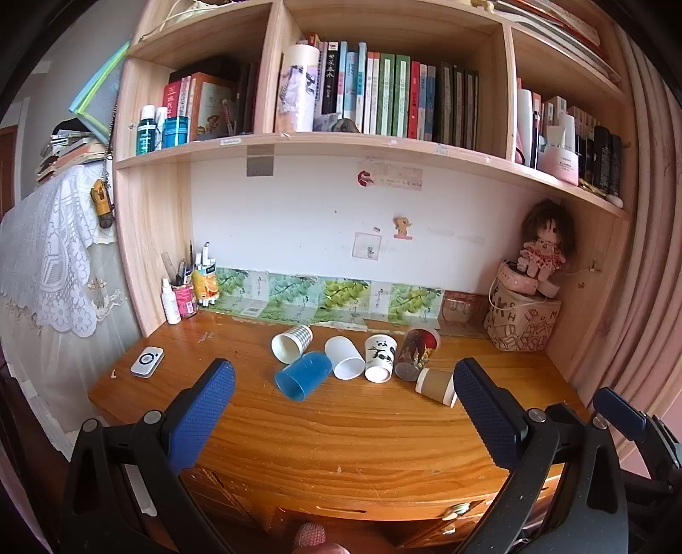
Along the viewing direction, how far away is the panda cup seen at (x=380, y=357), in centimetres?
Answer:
51.1
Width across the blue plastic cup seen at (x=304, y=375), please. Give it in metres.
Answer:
0.067
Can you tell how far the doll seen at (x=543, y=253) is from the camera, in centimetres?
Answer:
54.3
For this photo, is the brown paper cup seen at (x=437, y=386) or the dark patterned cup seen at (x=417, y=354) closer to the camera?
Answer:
brown paper cup
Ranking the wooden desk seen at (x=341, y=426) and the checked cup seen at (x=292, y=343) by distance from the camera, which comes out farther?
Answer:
checked cup
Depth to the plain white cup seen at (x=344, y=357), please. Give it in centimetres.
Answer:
50.8
